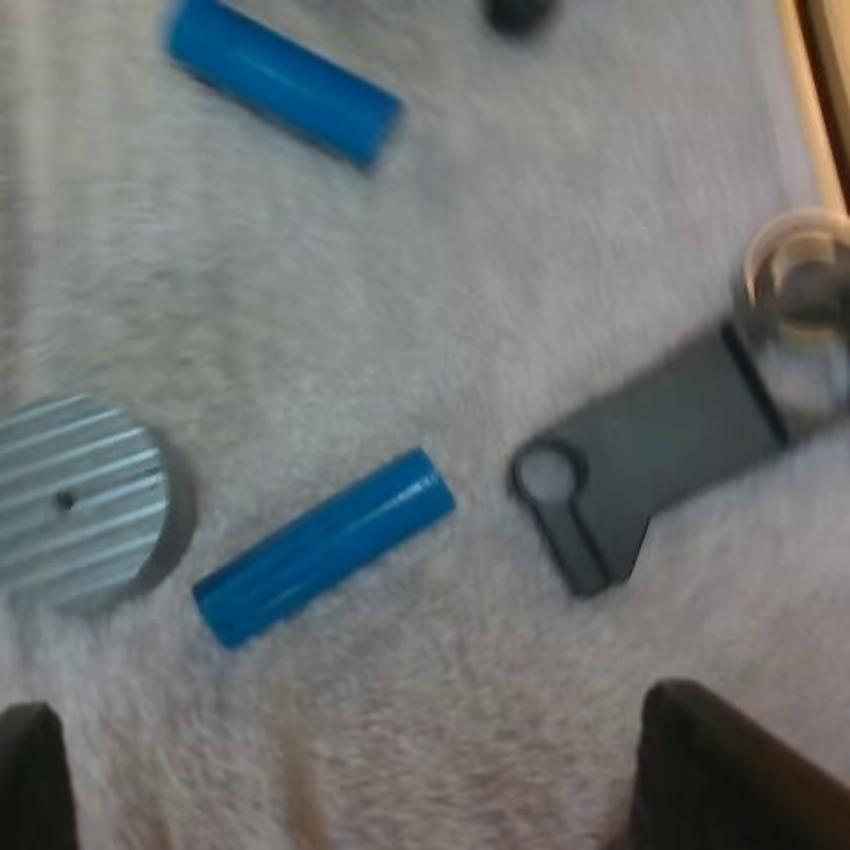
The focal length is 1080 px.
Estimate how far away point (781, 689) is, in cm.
24.8
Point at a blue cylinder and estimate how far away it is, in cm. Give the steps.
Location: (399, 500)
Edges: (207, 624), (438, 472)
Apparent size = sqrt((438 - 207)**2 + (624 - 472)**2) = 277 px
Physical size ~ 6.5 cm
Distance = focal length * physical size / apparent size = 1080 * 6.5 / 277 = 25.3 cm
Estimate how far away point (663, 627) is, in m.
0.25
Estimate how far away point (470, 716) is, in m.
0.26
